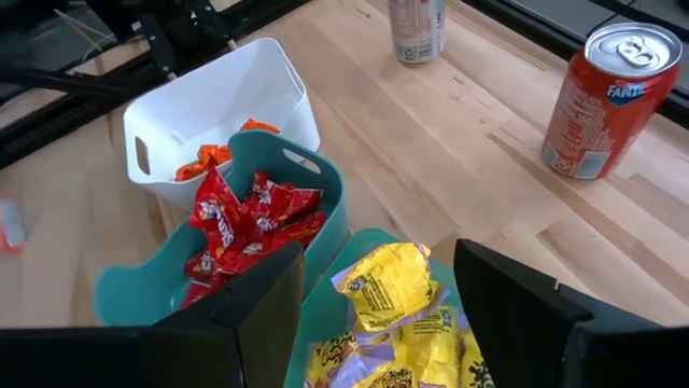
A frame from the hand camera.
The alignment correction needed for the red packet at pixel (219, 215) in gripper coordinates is 13 centimetres left and 7 centimetres down.
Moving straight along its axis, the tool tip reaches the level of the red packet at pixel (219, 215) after 20 centimetres.
